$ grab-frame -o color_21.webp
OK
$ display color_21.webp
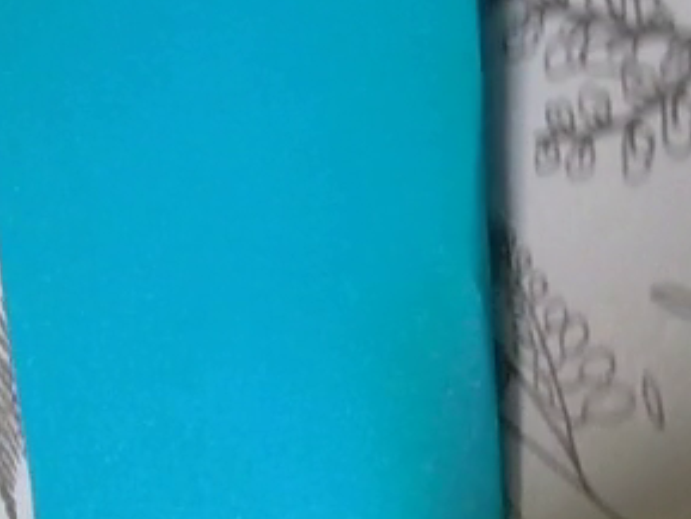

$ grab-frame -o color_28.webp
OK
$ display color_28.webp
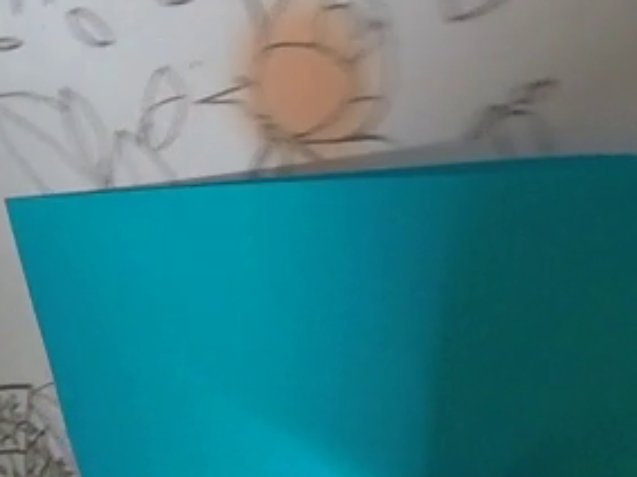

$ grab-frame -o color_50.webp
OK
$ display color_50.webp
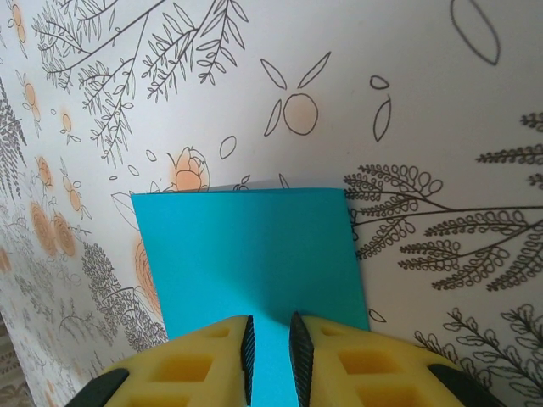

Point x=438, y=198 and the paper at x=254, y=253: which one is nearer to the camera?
Point x=438, y=198
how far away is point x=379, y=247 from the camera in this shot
0.070 m
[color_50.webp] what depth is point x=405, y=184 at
0.063 m
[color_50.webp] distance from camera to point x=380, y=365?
0.071 m
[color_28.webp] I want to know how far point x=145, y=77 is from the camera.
0.107 m
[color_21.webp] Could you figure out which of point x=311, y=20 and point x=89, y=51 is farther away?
Point x=89, y=51
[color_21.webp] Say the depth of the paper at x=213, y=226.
0.102 m
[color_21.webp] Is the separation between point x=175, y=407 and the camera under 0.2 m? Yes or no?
Yes
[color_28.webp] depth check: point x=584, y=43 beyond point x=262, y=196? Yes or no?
No
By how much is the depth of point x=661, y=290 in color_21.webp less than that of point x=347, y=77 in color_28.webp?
0.022 m
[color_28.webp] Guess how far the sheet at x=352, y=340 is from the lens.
0.097 m
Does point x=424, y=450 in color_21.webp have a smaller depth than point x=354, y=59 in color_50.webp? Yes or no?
No
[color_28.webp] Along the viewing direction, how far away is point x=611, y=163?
0.072 m
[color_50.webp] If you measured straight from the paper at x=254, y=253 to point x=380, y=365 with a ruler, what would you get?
0.042 m
